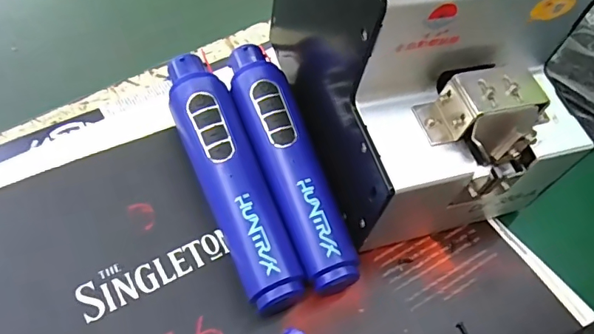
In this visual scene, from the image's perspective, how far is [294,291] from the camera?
25.8 cm

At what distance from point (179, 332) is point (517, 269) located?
0.672ft

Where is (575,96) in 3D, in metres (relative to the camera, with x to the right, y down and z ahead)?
(0.205, -0.052, 0.359)

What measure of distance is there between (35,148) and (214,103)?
120 millimetres

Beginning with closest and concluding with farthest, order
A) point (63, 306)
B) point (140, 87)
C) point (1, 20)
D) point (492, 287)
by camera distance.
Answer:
point (63, 306) < point (492, 287) < point (140, 87) < point (1, 20)

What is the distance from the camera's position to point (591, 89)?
0.367 m

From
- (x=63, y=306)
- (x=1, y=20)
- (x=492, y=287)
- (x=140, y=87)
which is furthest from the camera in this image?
(x=1, y=20)

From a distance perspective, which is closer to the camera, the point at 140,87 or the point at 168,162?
the point at 168,162

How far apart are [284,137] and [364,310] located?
11.1cm

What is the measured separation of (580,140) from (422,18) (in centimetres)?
12.2

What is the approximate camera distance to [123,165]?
0.313 m

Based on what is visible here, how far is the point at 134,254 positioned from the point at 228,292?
5.9 cm

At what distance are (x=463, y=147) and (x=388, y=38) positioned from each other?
0.234ft

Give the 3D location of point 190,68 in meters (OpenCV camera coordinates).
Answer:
(-0.070, -0.066, 0.324)

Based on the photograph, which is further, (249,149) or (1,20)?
(1,20)

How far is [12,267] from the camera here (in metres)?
0.269

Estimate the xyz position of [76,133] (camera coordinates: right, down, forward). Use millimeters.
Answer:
(-145, -22, 322)

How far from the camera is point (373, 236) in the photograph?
30.3cm

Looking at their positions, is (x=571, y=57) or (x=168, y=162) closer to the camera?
(x=168, y=162)

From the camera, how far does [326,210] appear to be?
0.274 meters

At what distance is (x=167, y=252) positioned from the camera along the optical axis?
28.5 centimetres

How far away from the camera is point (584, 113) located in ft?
1.162

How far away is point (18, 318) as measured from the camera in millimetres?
256
